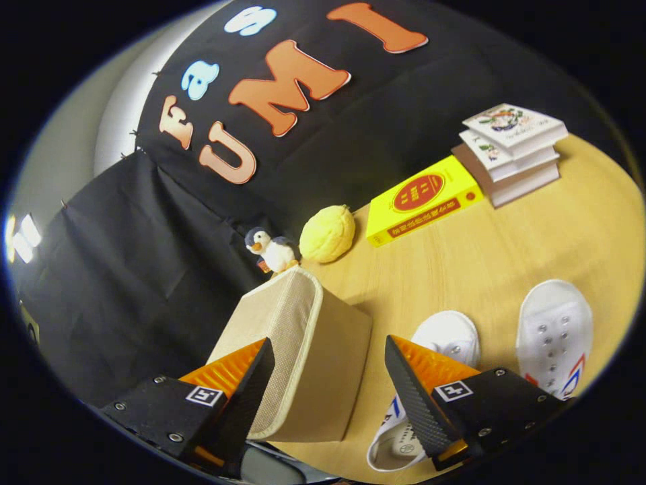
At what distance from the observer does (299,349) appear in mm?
204

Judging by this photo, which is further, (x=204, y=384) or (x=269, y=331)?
(x=269, y=331)

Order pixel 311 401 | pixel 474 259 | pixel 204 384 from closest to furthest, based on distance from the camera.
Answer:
1. pixel 204 384
2. pixel 311 401
3. pixel 474 259

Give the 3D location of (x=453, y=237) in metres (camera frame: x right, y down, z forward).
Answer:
(0.225, -0.012, 0.335)

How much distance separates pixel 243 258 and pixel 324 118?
3.051ft

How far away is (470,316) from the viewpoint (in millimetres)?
215

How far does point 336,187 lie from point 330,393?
75.9cm

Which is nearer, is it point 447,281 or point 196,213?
point 447,281

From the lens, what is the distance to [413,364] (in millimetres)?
95

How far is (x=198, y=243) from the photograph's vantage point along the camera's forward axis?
3.702 feet

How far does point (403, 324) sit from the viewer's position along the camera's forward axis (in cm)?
28.8

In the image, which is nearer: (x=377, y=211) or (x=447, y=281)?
(x=447, y=281)

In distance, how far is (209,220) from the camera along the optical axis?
1.16m

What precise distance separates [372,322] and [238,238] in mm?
1055

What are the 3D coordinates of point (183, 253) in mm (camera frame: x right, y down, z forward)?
(-763, 61, 1036)

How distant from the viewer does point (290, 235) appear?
1.13 m

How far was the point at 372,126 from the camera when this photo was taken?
0.59 m

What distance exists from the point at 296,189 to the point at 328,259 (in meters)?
0.44

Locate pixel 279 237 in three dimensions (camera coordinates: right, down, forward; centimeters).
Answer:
(-15.4, -2.1, 77.2)

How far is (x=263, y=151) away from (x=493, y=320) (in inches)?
35.42

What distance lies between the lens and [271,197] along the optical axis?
0.97m

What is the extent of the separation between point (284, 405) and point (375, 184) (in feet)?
2.50

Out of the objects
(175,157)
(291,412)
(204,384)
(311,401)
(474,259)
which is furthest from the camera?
(175,157)
